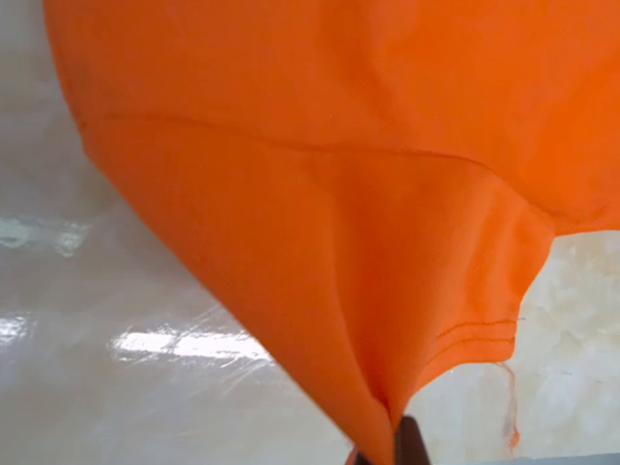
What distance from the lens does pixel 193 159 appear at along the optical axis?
152 millimetres

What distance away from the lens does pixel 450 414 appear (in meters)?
0.206

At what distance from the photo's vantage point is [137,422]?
173 millimetres

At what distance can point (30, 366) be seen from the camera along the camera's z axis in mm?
161

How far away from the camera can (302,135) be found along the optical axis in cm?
15.5

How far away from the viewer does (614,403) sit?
0.237m

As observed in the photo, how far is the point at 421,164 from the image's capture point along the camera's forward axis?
16.3 cm

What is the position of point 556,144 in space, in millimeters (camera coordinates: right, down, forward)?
(108, -36, 177)

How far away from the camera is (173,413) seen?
17.6 cm

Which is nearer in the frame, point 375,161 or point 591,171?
point 375,161

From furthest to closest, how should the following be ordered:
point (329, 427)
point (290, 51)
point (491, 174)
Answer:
point (329, 427)
point (491, 174)
point (290, 51)

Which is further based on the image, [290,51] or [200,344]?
[200,344]

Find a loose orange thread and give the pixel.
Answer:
[516,440]

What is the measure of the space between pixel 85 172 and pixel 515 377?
0.653 ft

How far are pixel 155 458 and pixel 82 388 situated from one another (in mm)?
35

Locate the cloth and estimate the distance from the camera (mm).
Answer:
[452,45], 155 mm

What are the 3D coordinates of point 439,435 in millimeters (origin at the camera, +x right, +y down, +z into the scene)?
(61, 88, 207)

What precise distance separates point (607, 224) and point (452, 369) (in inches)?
4.14

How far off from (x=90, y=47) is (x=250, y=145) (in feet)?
0.170
